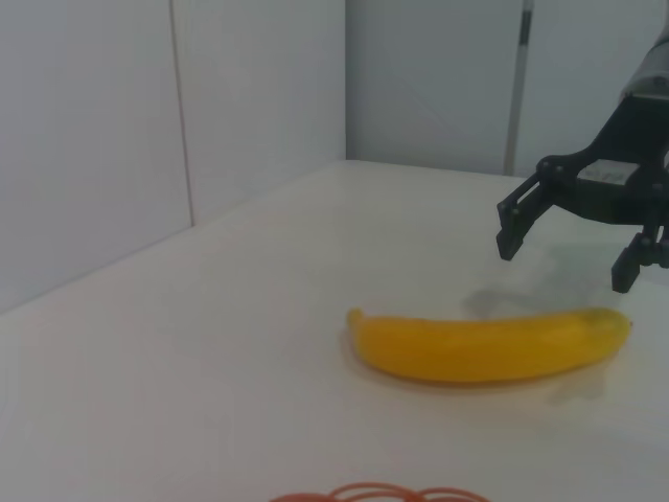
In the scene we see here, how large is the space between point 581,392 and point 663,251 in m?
0.105

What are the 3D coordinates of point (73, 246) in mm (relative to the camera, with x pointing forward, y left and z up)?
(529, 209, 6)

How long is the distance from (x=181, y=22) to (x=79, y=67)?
0.128 m

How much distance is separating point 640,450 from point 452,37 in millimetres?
644

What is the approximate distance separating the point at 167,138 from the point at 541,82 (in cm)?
48.2

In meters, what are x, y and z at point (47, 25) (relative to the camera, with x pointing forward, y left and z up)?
(0.466, 0.202, 0.166)

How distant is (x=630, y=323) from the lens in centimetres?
42.7

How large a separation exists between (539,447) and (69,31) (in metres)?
0.432

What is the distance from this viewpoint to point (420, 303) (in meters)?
0.489

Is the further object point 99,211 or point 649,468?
point 99,211

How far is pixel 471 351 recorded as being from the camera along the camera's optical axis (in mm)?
374

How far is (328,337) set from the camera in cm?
44.1

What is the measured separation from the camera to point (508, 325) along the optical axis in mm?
390

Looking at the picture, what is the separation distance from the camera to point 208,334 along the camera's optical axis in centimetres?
44.9

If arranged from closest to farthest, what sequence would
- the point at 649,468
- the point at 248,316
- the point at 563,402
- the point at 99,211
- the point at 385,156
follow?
the point at 649,468
the point at 563,402
the point at 248,316
the point at 99,211
the point at 385,156

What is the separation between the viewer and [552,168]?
0.436 m

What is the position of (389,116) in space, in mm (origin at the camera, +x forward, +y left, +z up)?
(923, -90, 199)

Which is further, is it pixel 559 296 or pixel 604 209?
pixel 559 296

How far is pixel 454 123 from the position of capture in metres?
0.883

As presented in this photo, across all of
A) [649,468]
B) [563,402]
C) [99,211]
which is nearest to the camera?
[649,468]

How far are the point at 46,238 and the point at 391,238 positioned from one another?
307 mm

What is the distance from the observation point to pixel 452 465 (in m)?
0.319
